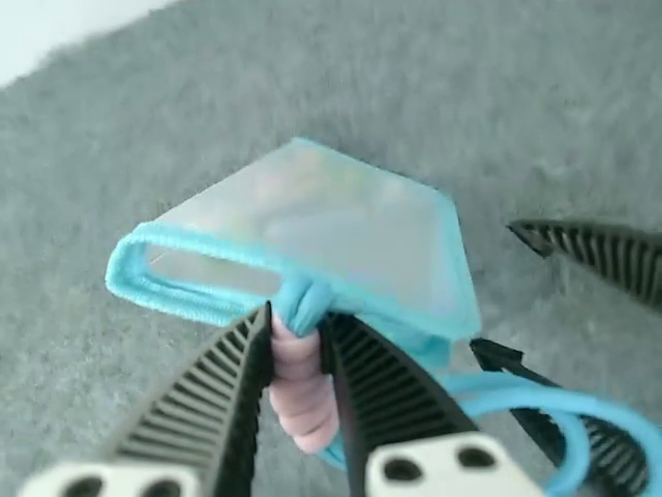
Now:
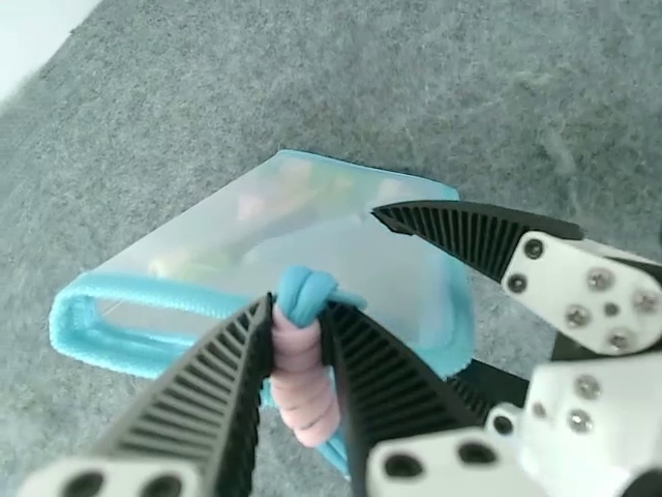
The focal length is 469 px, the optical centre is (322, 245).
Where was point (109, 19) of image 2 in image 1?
[187, 10]
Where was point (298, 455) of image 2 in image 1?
hidden
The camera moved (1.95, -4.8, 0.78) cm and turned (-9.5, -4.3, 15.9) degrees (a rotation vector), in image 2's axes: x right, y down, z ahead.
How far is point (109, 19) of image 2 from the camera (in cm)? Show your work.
Match in image 1: (187, 10)
Lens distortion: small
With the camera's turn undone = (187, 10) rotated by (9.5, 4.3, -15.9) degrees = (139, -42)
Disparity in y = -42 - 19 = -61 px
Pixels from centre = -42 - 245 = -287 px
Depth = (focal length * move down - pixels from centre * move ahead) / disparity = (469 * (-4.8) - (-287) * 0.78) / (-61) = (-2251.2 - (-223.86)) / (-61) = -2027.34 / (-61) = 33.2 cm
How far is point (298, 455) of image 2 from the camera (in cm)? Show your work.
Match in image 1: hidden, so can't triangulate
Depth by eye ≈ 28.7 cm
